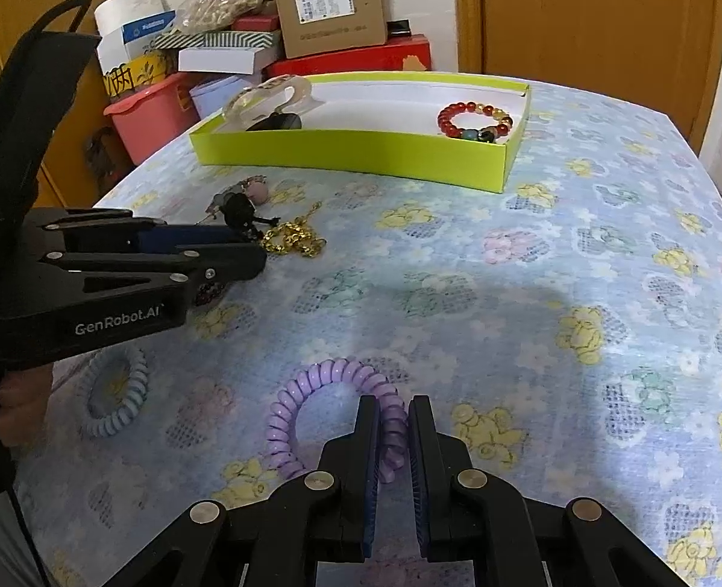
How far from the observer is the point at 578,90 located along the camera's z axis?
0.347 metres

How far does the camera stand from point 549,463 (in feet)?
0.338

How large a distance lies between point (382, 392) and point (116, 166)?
1.019 m

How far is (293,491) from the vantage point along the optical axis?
0.220ft

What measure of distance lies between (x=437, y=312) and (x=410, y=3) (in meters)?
0.990

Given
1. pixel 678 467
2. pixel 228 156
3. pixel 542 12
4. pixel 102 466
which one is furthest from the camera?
pixel 542 12

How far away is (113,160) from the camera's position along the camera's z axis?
0.783 meters

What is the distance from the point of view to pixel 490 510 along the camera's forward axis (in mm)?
59

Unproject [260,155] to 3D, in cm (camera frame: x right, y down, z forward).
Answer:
(-8.1, -11.0, 27.6)

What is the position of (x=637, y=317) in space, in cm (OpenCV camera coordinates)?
(12.4, 0.9, 13.4)

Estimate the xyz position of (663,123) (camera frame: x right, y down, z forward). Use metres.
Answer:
(0.334, -0.201, 0.280)

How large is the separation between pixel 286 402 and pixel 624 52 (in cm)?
120.8

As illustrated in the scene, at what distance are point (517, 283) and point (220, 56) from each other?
0.845 meters

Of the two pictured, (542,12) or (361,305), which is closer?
(361,305)

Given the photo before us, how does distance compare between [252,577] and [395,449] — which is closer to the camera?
[252,577]

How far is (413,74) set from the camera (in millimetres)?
314

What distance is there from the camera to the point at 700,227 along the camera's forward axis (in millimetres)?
166

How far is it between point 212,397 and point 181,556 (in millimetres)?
100

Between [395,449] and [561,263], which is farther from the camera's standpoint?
[561,263]

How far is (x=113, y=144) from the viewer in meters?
0.774

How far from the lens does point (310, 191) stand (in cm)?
24.0

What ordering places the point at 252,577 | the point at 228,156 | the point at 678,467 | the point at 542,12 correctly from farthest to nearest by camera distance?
the point at 542,12 → the point at 228,156 → the point at 678,467 → the point at 252,577

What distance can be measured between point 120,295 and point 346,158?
0.184 meters
